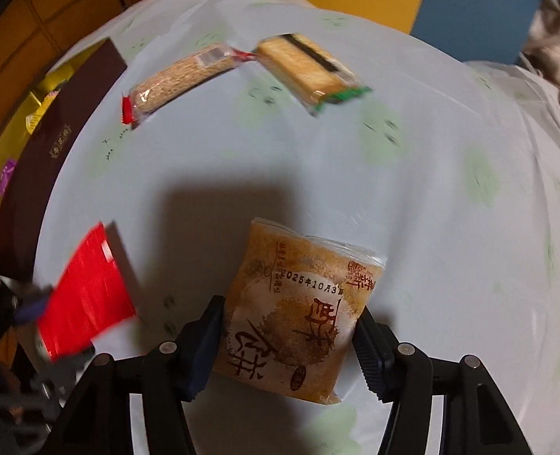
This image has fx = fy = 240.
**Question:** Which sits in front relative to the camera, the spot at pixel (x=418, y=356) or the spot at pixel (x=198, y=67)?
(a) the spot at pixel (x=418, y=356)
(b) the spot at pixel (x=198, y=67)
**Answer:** a

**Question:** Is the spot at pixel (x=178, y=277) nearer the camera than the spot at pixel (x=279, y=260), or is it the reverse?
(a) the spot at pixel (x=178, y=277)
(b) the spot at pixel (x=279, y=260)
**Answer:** b

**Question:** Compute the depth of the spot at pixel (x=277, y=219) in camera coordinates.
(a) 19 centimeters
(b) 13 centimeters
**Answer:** b

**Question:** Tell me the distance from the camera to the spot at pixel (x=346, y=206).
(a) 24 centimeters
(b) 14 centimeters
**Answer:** b

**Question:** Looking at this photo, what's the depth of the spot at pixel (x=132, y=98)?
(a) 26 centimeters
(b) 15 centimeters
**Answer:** b

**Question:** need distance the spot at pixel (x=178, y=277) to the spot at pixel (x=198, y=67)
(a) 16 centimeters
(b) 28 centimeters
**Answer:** a

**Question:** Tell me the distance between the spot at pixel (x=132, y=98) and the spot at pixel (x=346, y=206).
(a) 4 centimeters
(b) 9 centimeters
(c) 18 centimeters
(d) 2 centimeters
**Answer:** c

